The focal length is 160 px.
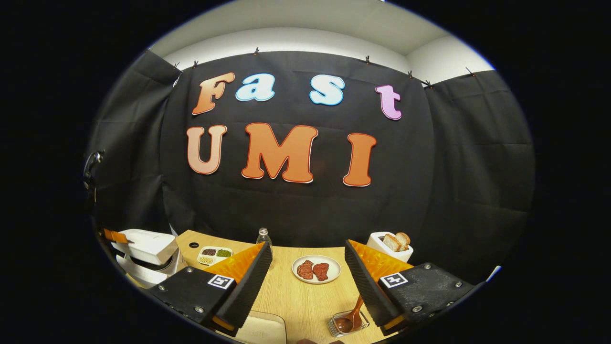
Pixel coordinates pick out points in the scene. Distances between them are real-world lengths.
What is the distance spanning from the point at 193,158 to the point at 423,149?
139.2 cm

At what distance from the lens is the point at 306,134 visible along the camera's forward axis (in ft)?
2.347

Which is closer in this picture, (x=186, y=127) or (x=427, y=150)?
(x=186, y=127)

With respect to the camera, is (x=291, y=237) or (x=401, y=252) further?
(x=291, y=237)

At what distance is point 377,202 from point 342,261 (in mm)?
402

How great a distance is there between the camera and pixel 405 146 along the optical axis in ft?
2.453

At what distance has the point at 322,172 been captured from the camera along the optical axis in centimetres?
73.8

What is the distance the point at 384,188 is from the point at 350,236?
0.358 metres

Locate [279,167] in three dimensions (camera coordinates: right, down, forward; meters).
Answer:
(-0.135, -0.038, 0.725)

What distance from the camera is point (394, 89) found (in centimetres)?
71.5

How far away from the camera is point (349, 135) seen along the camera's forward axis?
2.384 ft

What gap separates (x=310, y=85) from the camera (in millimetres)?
693

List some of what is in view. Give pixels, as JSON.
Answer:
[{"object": "chopstick holder", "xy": [348, 325]}]

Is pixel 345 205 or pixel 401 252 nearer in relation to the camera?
pixel 401 252

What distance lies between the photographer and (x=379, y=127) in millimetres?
732

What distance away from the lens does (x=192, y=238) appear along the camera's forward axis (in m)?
0.595

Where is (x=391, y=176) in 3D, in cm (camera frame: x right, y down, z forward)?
(46.9, 0.7, 75.9)

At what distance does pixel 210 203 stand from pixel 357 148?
86.8 centimetres
